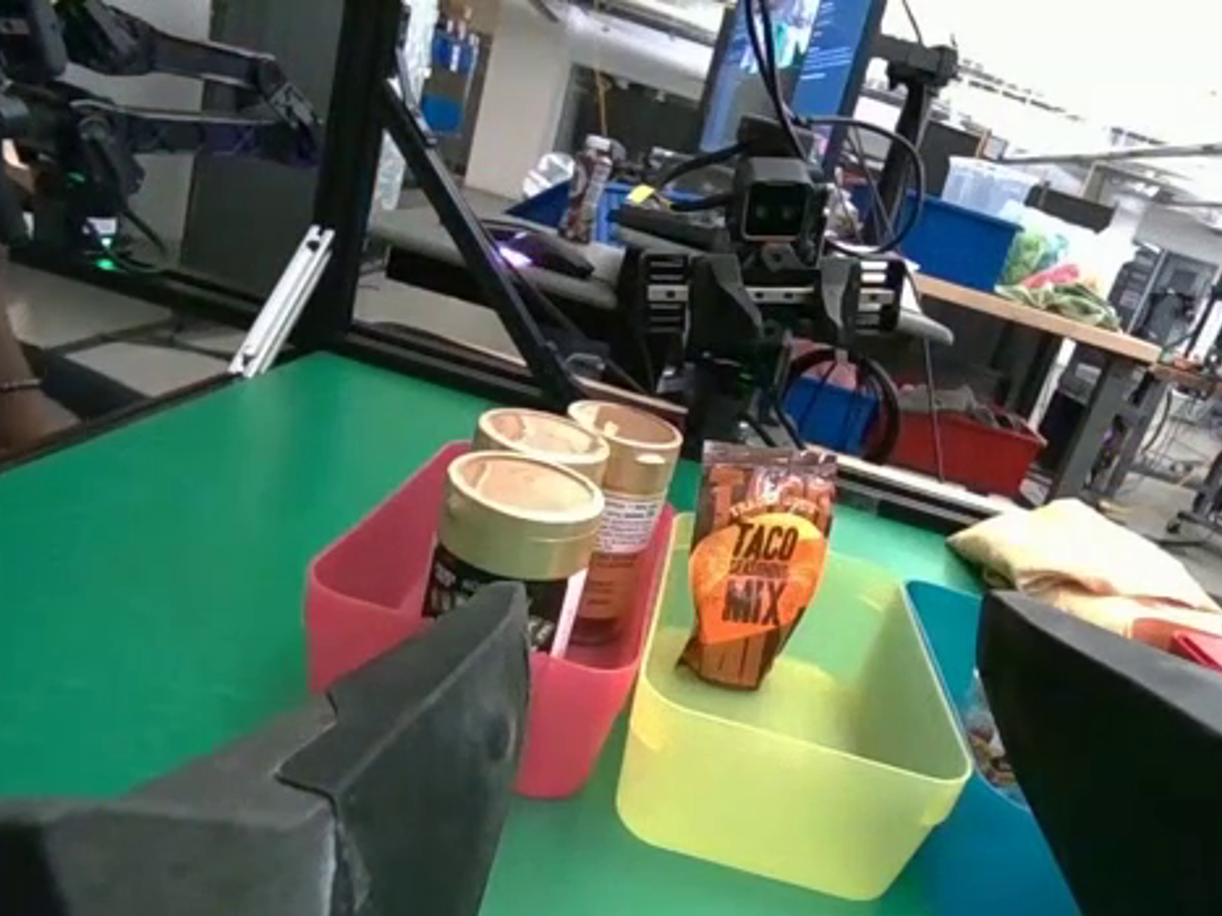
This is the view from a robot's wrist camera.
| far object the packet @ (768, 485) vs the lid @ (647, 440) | the lid |
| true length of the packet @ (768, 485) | 4.5 in |
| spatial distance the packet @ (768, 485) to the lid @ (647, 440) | 3.3 in |
